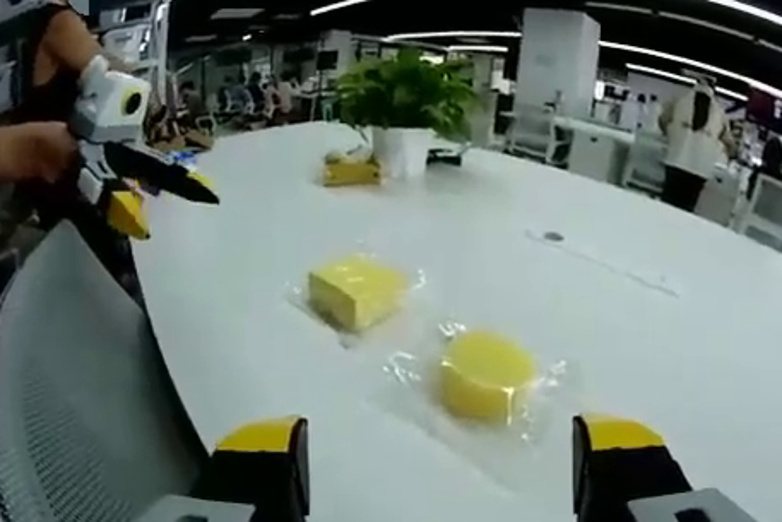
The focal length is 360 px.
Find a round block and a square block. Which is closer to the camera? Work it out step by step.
Round block: pixel (486, 375), depth ≈ 27.4 cm
Square block: pixel (355, 290), depth ≈ 36.4 cm
Comparison: 27.4 < 36.4
Closer: round block
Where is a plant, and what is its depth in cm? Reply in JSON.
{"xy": [408, 98], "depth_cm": 73.4}
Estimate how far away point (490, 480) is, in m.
0.227
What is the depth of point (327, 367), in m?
0.317
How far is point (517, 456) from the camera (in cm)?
24.6
